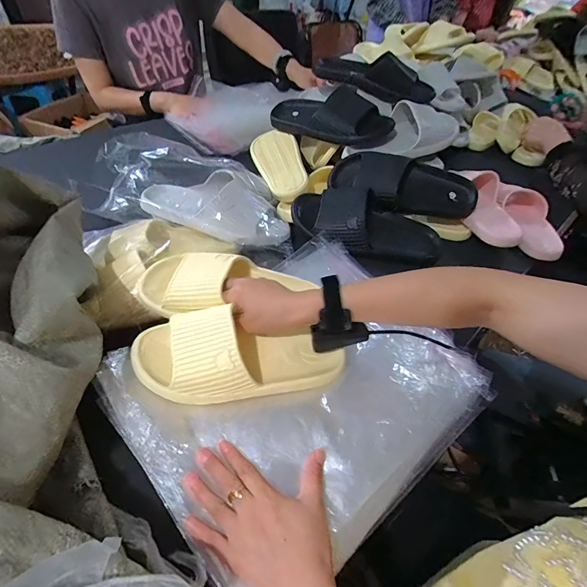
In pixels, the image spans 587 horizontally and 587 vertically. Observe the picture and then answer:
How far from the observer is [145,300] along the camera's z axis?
45.4 centimetres

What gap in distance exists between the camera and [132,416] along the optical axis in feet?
1.24

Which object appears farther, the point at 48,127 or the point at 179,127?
the point at 48,127

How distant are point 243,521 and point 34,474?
0.18 meters

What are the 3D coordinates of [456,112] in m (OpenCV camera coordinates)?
(0.449, -0.496, 0.970)

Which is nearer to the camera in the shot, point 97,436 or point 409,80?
point 97,436

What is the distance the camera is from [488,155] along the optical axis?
3.309 ft

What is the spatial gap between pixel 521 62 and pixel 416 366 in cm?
203.6

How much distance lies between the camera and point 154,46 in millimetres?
1064

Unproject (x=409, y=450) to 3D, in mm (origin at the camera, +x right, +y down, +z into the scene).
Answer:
(130, 176, 396)

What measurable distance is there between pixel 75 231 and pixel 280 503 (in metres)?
0.45

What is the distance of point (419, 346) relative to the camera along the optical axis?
0.49 meters

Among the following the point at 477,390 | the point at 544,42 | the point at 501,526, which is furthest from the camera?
the point at 544,42

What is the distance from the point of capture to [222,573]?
31.6 centimetres

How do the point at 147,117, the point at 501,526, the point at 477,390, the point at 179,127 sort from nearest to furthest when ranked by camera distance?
the point at 477,390
the point at 501,526
the point at 179,127
the point at 147,117

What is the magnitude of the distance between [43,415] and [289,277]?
1.065 feet

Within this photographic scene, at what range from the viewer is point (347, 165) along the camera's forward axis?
0.70 m

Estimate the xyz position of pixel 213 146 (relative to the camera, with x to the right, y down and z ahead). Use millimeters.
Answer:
(-207, -379, 909)

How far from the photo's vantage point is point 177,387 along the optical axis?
15.29 inches

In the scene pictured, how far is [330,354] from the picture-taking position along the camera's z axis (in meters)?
0.45

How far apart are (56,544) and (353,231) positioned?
1.761 feet

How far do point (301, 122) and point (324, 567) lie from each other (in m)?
0.78

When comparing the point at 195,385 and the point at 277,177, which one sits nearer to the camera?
the point at 195,385
